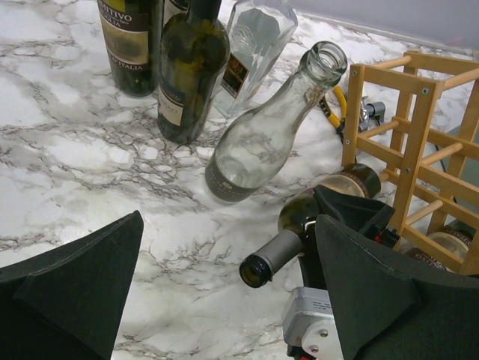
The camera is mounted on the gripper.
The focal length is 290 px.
Query: Which image direction, right or left, takes a centred tool away from the wine rack at <406, 166>?
Result: left
Query: After turning this image 90 degrees to the left, is the wine rack at <406, 166> in the top or bottom half?
Result: top
